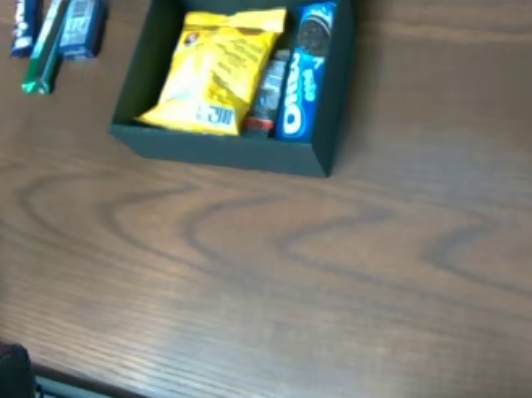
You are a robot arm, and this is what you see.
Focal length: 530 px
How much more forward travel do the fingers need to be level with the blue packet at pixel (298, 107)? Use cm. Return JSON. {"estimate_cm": 39.6}
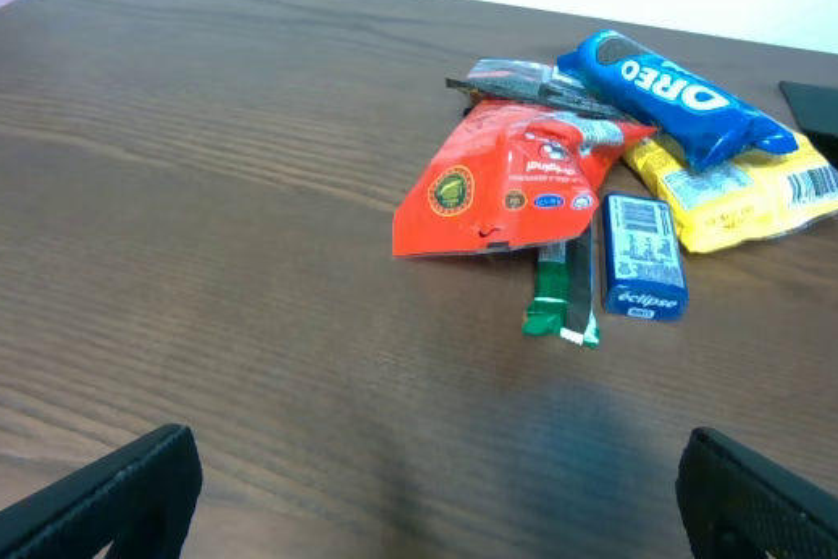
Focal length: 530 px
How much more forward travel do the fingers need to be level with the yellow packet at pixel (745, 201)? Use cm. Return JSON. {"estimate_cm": 21.5}
